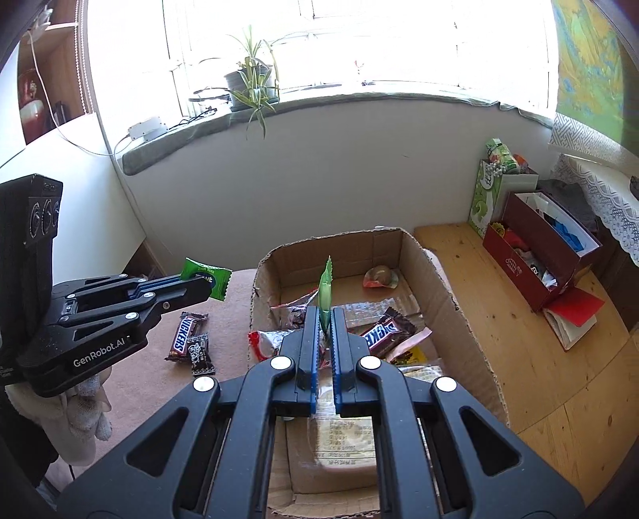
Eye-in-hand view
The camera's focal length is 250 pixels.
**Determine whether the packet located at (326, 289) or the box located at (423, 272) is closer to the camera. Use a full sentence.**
From the camera's viewpoint, the closer of the packet located at (326, 289) and the box located at (423, 272) is the packet.

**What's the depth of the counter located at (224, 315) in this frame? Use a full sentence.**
Relative to the camera, the counter located at (224, 315) sits at a depth of 28.8 centimeters.

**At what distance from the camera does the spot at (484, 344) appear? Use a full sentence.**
The spot at (484, 344) sits 43.7 centimeters from the camera.

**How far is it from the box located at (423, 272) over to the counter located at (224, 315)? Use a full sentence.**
Going straight from the box located at (423, 272) to the counter located at (224, 315) covers 24.0 centimeters.

